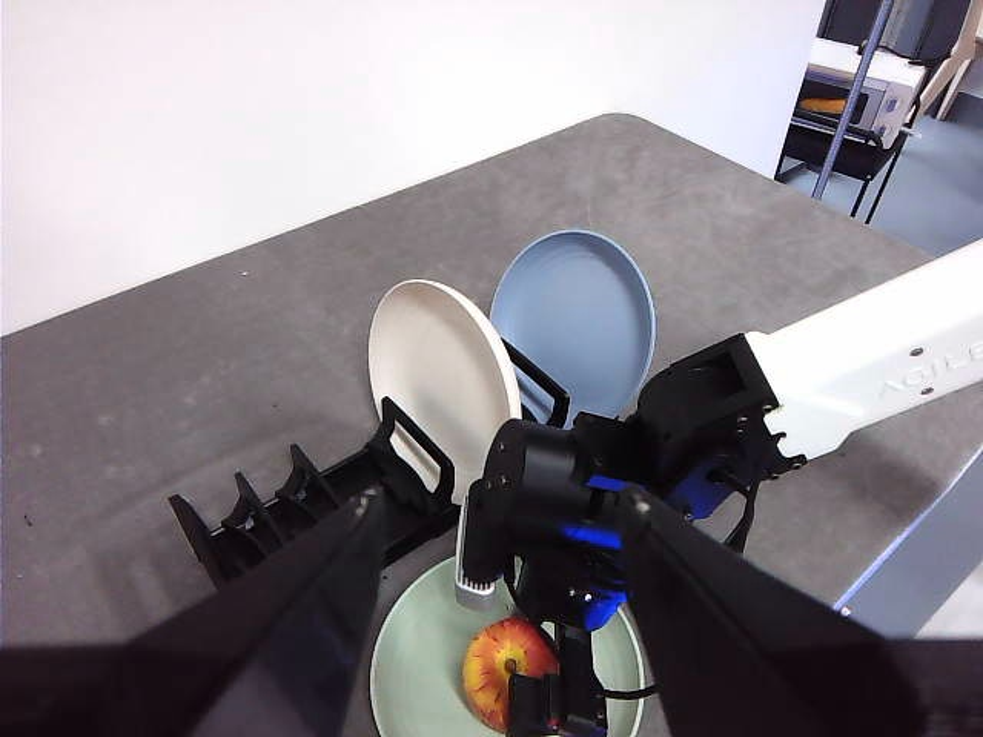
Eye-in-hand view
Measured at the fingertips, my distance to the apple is 38 cm.
